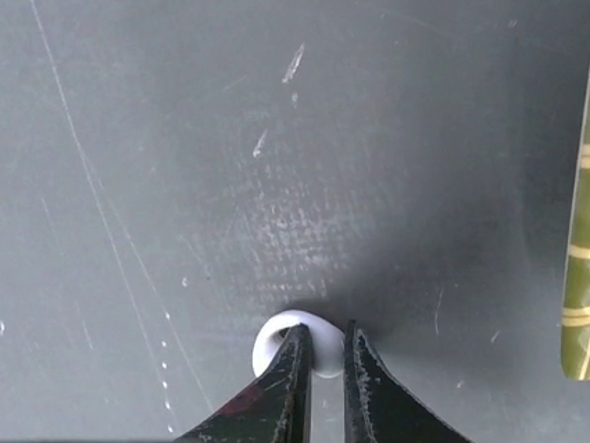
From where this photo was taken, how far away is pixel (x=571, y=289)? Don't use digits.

nine centimetres

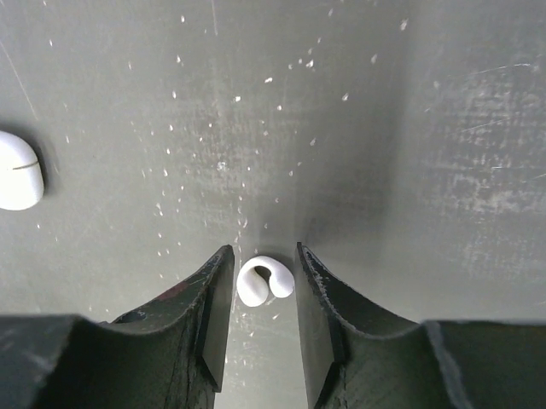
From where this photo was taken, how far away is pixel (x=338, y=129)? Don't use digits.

thirteen centimetres

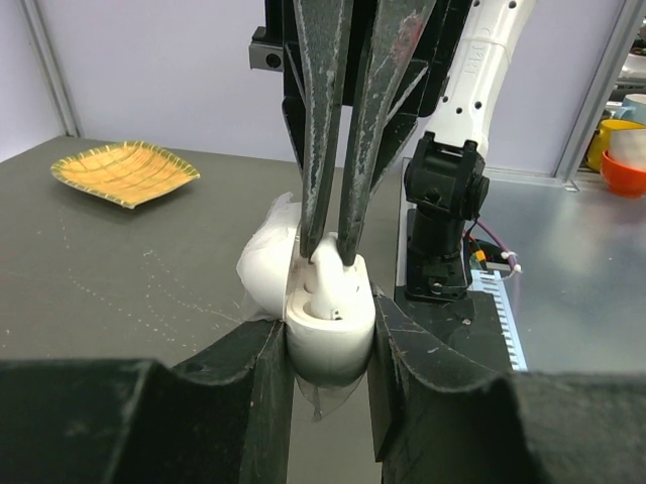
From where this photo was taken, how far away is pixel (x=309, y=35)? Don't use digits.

ten centimetres

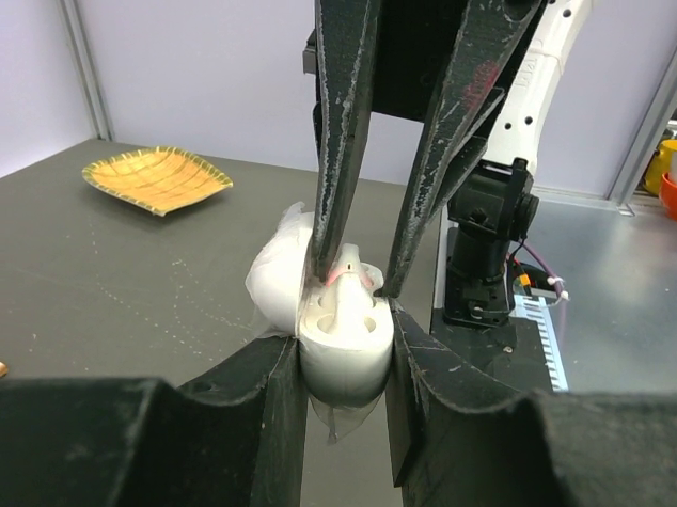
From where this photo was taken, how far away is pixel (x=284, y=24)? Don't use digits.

seventy centimetres

